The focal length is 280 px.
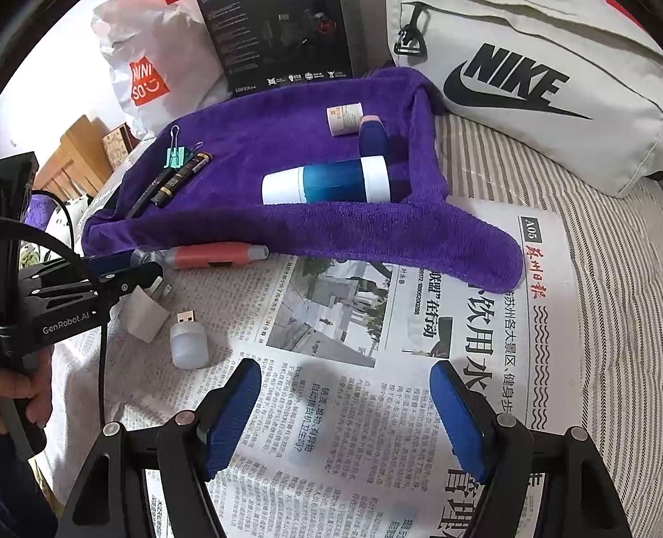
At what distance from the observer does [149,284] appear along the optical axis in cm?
17.2

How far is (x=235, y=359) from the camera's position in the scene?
14.6cm

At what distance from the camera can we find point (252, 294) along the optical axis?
0.168m

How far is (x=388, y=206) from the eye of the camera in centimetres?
13.3

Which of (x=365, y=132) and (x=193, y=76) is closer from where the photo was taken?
(x=365, y=132)

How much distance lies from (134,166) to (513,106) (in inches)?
16.45

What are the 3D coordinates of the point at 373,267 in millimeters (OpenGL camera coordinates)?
(25, 1, -161)

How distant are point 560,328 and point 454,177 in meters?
0.135

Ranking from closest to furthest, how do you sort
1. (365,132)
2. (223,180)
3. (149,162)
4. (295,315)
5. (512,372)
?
1. (512,372)
2. (295,315)
3. (365,132)
4. (223,180)
5. (149,162)

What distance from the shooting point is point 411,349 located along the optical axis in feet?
0.425

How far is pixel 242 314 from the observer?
0.162 meters

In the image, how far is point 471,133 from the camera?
0.740 ft

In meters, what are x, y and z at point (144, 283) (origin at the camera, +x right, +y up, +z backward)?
(-0.136, -0.007, -0.168)

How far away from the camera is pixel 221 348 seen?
15.1 cm

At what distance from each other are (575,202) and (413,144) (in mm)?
151

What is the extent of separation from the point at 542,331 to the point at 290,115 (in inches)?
12.34

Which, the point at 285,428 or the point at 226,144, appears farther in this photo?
the point at 226,144

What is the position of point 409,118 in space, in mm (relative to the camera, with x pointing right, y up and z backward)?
(70, 141, -222)

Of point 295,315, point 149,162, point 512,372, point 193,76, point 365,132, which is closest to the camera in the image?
point 512,372

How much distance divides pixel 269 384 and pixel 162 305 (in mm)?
111

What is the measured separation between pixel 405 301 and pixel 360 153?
0.390 feet

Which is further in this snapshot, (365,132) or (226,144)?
(226,144)

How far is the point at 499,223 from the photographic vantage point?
15.3cm
